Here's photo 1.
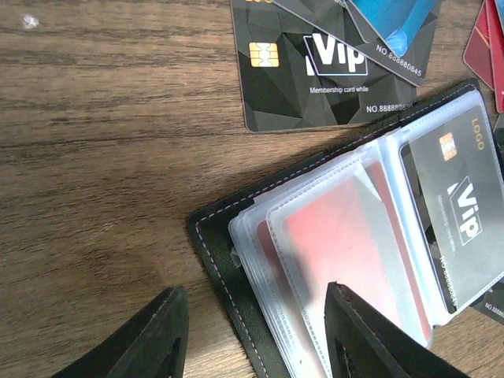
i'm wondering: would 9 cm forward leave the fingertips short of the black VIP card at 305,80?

no

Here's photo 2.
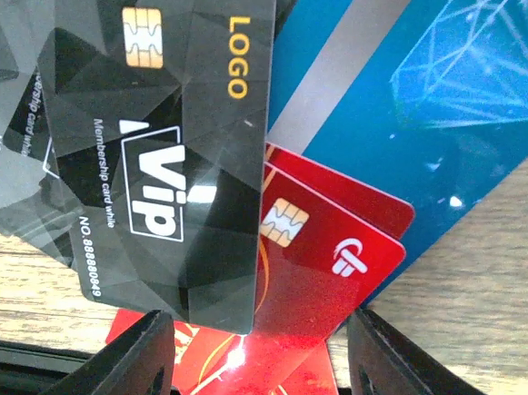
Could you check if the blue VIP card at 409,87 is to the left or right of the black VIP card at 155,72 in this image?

right

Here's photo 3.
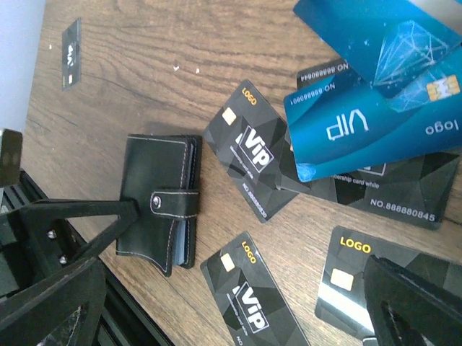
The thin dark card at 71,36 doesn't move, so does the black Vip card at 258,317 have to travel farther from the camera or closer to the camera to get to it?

farther

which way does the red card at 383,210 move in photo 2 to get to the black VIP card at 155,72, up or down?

up

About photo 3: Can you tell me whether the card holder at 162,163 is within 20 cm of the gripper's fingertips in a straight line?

yes

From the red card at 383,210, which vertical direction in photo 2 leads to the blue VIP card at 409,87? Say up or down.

up

